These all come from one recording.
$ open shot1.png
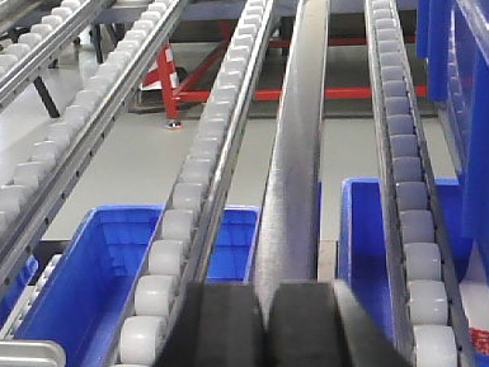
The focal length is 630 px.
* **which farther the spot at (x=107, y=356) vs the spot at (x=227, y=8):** the spot at (x=227, y=8)
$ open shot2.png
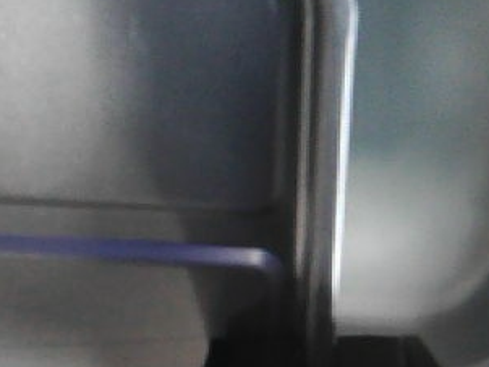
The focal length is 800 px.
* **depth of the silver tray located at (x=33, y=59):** 11.2 centimeters
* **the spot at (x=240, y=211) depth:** 11.3 centimeters
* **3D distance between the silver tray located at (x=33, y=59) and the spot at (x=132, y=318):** 4.0 centimeters
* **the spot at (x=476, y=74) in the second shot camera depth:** 18.4 centimeters
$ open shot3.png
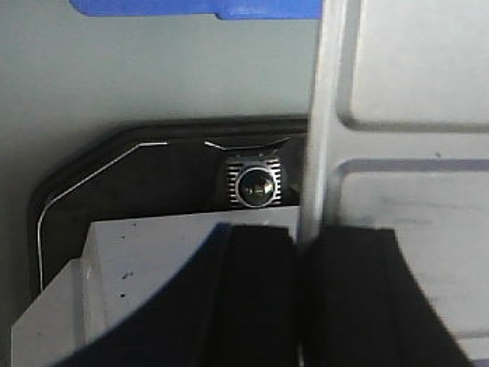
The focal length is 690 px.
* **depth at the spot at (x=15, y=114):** 89.5 centimeters
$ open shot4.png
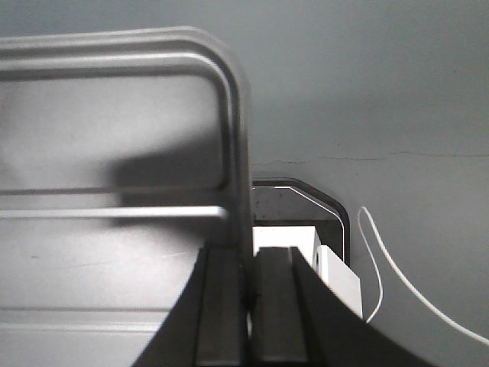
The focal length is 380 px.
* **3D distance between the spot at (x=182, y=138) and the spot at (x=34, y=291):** 9.8 centimeters
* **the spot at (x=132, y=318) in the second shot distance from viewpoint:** 11.9 centimeters
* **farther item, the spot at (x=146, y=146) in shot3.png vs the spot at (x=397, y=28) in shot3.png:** the spot at (x=146, y=146) in shot3.png
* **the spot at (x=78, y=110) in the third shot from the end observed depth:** 11.3 centimeters
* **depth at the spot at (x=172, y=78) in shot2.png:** 10.9 centimeters
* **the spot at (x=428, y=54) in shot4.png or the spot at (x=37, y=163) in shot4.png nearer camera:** the spot at (x=37, y=163) in shot4.png
